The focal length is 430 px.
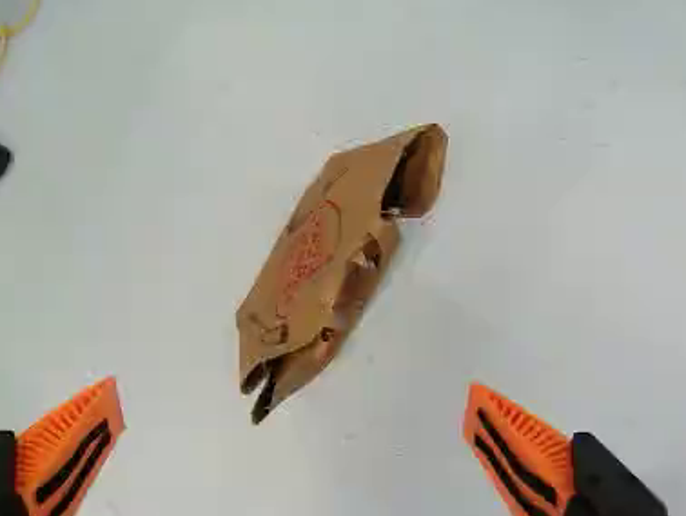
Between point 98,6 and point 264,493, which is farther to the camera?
point 98,6

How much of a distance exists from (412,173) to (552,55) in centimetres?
49.3

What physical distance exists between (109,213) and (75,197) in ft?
0.267

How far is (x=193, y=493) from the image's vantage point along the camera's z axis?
0.765 metres

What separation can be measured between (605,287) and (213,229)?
0.700 meters

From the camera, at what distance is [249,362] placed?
495 mm

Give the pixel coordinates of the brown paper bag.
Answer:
(322, 257)

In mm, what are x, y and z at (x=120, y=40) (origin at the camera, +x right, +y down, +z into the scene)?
(-438, -424, 848)

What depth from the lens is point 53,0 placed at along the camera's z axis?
857 mm

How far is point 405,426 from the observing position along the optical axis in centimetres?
77.6

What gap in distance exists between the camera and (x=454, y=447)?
772mm

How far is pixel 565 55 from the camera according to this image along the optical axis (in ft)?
2.731

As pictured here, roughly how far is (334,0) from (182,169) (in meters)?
0.418

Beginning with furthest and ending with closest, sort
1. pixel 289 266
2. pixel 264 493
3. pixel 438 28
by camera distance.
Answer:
1. pixel 438 28
2. pixel 264 493
3. pixel 289 266

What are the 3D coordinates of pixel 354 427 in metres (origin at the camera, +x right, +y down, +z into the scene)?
(0.021, 0.312, 0.776)

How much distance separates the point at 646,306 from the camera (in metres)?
0.791

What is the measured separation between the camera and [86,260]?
31.86 inches

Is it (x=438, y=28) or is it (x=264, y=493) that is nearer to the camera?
(x=264, y=493)
